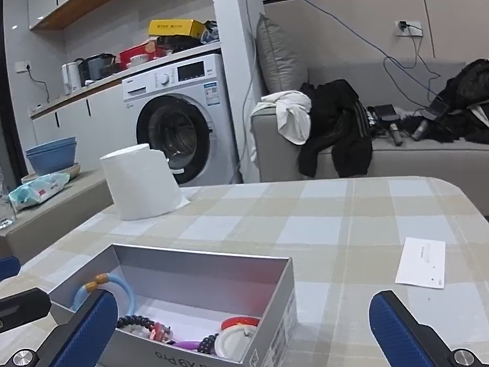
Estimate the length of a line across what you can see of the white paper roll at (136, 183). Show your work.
True span ≈ 11.8 cm
Opposite edges: (110, 193), (171, 171)
Apparent span = √((171 - 110)² + (193 - 171)²) = 65 px
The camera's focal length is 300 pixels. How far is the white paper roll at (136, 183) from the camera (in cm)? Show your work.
Depth = focal length · true span / apparent span = 300 · 11.8 / 65 = 54.5 cm
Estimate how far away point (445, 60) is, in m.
1.340
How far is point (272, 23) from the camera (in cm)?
125.8
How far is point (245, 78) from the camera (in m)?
1.327
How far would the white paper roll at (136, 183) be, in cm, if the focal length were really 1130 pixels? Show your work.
Depth = focal length · true span / apparent span = 1130 · 11.8 / 65 = 205.1 cm
